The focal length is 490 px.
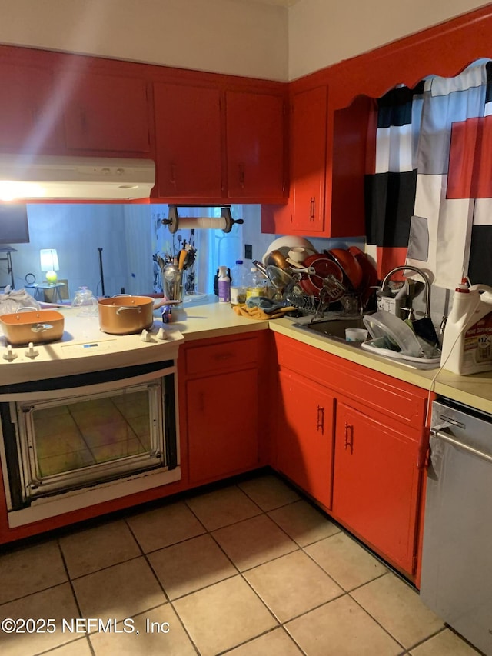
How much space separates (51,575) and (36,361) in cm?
87

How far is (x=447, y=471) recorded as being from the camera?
1.58 m

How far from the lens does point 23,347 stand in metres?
2.01

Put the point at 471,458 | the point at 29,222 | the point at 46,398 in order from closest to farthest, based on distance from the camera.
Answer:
the point at 471,458
the point at 46,398
the point at 29,222

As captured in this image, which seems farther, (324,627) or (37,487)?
(37,487)

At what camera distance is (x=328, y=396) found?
2.12 meters

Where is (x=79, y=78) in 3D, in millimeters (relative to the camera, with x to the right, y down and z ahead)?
(-729, -1095, 2133)

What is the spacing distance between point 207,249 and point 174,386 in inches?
63.9

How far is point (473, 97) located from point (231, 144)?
116 cm

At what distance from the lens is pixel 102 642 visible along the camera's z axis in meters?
1.65

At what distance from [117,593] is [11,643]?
375mm

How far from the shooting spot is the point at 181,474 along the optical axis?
2.39m

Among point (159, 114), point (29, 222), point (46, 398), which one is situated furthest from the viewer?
point (29, 222)

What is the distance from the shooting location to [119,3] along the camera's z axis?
85.1 inches

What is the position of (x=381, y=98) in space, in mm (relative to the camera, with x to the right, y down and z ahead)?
(655, -1106, 2350)

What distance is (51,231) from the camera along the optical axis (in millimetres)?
6000

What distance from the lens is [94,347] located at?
2018 mm

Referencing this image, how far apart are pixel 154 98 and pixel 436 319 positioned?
167 cm

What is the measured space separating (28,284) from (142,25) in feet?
14.3

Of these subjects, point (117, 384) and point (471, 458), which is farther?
point (117, 384)

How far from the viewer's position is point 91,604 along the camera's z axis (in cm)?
181

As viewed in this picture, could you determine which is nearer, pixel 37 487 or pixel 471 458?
pixel 471 458

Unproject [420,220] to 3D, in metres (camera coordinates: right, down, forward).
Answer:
(0.79, -0.49, 2.20)
